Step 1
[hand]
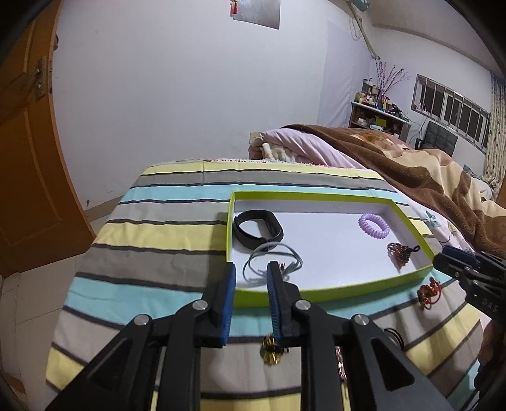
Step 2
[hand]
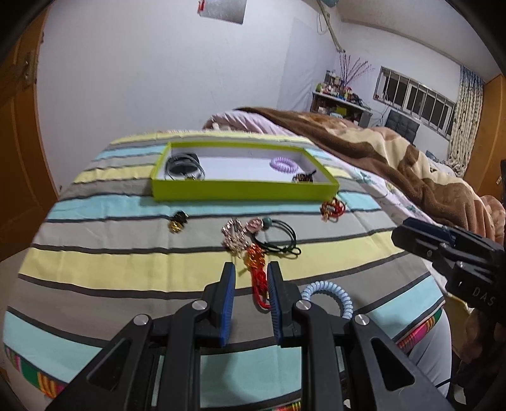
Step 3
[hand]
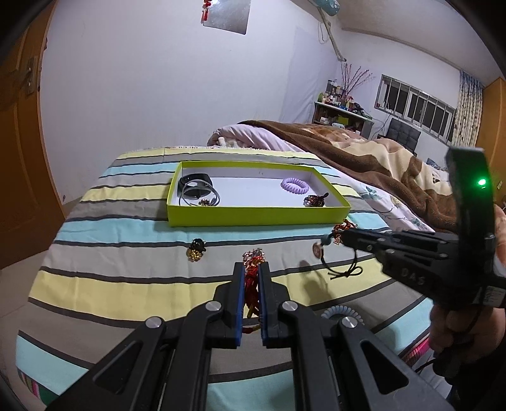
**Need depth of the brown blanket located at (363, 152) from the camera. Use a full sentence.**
From where the picture was taken, the brown blanket located at (363, 152) is about 746 mm away.

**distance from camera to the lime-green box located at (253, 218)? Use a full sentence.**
The camera is separated from the lime-green box located at (253, 218) by 261 mm.

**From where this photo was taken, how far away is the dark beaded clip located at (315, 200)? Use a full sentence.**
The range from the camera to the dark beaded clip located at (315, 200) is 318 mm.

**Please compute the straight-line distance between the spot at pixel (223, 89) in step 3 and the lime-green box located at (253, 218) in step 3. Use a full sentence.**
The distance separating the spot at pixel (223, 89) in step 3 and the lime-green box located at (253, 218) in step 3 is roughly 1443 mm.

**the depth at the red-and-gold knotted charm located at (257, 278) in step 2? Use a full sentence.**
Seen from the camera, the red-and-gold knotted charm located at (257, 278) in step 2 lies at a depth of 173 mm.

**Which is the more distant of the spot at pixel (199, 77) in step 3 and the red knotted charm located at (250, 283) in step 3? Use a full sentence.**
Given the spot at pixel (199, 77) in step 3 and the red knotted charm located at (250, 283) in step 3, the farther one from the lens is the spot at pixel (199, 77) in step 3.

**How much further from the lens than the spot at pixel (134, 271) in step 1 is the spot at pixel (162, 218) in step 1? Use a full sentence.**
Relative to the camera, the spot at pixel (162, 218) in step 1 is deeper than the spot at pixel (134, 271) in step 1 by 74 mm.

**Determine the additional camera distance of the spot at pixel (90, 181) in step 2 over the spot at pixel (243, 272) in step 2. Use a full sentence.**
The front-to-back separation from the spot at pixel (243, 272) in step 2 back to the spot at pixel (90, 181) in step 2 is 71 mm.

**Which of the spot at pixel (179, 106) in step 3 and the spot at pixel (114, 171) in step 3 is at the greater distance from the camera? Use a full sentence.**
Depth comparison of the spot at pixel (179, 106) in step 3 and the spot at pixel (114, 171) in step 3: the farther is the spot at pixel (179, 106) in step 3.

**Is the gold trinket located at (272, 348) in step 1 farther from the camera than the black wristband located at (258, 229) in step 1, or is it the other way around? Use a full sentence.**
For the gold trinket located at (272, 348) in step 1 versus the black wristband located at (258, 229) in step 1, the deeper object is the black wristband.

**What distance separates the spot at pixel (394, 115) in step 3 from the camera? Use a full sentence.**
The camera sees the spot at pixel (394, 115) in step 3 at a depth of 1764 mm.

